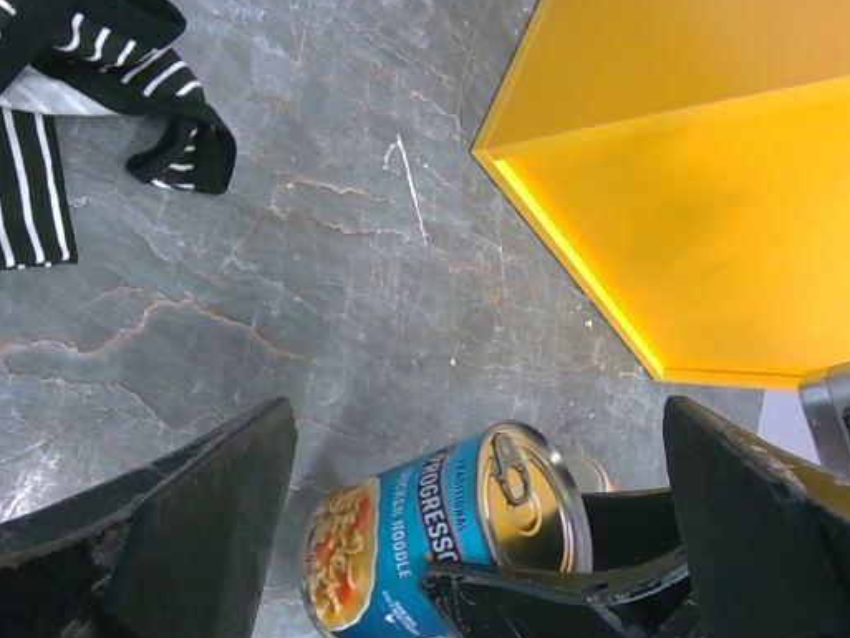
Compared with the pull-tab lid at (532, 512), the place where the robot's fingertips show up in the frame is higher.
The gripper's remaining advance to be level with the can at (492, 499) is 3.1 cm.
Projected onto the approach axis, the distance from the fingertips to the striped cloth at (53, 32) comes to 13.5 cm.
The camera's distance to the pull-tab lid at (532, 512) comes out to 27.6 cm.
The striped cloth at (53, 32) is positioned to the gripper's left.
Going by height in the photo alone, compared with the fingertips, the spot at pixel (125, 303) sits higher.
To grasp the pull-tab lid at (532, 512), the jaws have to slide right.
